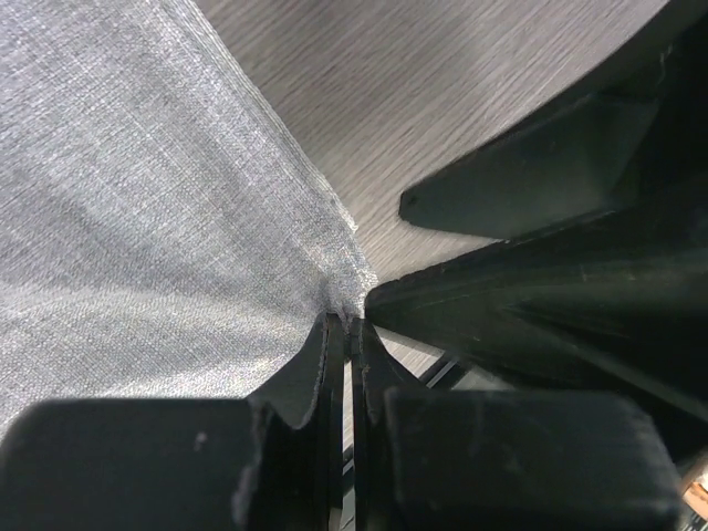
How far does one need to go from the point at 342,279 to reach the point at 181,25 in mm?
104

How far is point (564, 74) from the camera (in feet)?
0.75

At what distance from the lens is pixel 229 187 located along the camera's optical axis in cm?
15.2

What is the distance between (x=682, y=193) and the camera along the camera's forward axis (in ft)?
0.23

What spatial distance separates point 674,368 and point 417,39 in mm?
144

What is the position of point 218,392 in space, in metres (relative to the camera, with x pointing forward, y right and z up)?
(0.180, -0.057, -0.052)

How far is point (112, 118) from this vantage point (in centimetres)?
12.5

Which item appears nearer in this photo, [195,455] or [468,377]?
[195,455]

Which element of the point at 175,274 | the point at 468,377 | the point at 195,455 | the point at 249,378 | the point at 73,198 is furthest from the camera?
the point at 468,377

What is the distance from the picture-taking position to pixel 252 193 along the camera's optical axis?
0.16 metres

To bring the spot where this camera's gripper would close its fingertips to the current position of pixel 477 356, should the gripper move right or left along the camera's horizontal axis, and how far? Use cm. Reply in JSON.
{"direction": "right", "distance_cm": 3.5}

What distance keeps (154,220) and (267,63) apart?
0.210 feet

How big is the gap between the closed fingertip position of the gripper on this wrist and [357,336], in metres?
0.04

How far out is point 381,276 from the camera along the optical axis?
0.22 metres

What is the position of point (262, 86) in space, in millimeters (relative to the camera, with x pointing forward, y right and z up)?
(146, -31, 61)

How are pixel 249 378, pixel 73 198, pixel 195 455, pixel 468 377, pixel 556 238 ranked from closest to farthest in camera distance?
pixel 195 455 → pixel 556 238 → pixel 73 198 → pixel 249 378 → pixel 468 377

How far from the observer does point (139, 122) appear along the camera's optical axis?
5.09 inches

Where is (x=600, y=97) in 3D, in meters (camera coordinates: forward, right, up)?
(0.102, 0.058, 0.040)

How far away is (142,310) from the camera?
152mm

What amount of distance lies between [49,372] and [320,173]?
116mm

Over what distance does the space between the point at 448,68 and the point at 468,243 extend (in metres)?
0.10

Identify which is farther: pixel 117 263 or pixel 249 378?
pixel 249 378

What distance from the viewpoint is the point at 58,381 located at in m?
0.15

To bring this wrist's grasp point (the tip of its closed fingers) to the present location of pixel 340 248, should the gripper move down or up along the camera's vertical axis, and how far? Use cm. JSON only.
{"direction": "up", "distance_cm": 2.6}

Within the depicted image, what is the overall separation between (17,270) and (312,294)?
100 mm

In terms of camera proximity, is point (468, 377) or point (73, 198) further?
point (468, 377)

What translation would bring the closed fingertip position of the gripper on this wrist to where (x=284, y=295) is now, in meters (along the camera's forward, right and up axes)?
(0.031, -0.026, 0.007)
